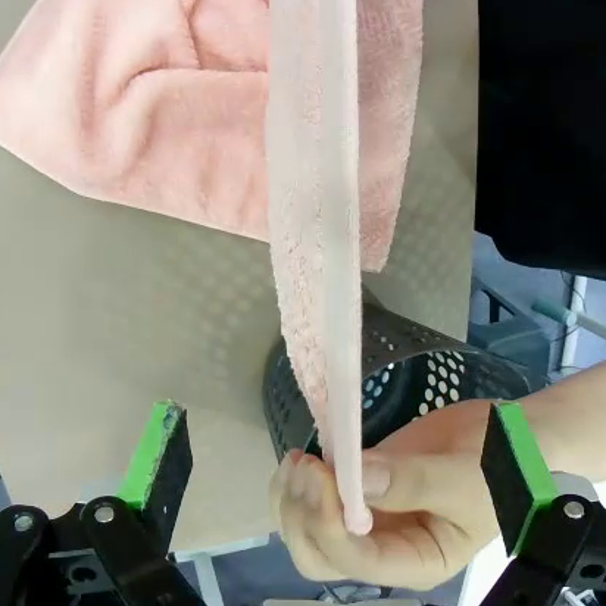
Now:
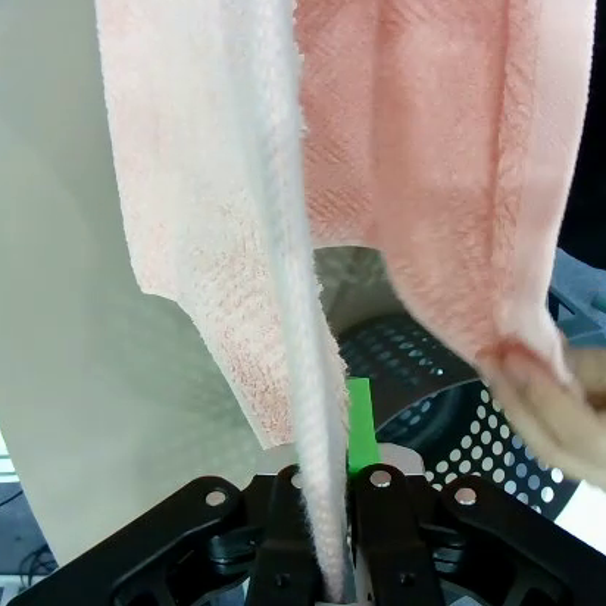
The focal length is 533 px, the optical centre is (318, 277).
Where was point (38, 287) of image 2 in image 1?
[23, 278]
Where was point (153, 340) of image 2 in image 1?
[128, 328]
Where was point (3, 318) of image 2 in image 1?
out of view
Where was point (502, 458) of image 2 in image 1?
hidden
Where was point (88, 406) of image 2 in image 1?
[66, 391]
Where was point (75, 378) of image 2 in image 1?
[55, 364]
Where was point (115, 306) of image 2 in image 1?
[94, 296]
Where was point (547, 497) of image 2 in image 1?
hidden
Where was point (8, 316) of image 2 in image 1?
out of view
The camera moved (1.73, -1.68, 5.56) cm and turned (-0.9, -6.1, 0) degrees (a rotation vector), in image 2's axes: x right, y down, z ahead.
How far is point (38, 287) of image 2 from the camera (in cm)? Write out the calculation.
Same point in image 1: (23, 278)
Lens distortion: too large to triangulate
Estimated depth: about 44.7 cm
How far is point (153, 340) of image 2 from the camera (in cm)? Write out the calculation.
Same point in image 1: (128, 328)
Lens distortion: too large to triangulate
Estimated depth: about 49.0 cm
